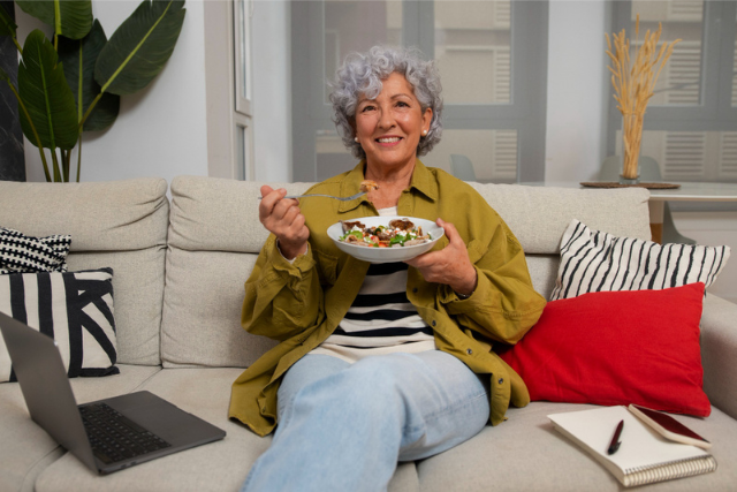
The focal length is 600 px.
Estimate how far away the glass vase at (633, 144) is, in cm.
263.7
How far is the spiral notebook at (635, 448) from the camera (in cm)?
109.5
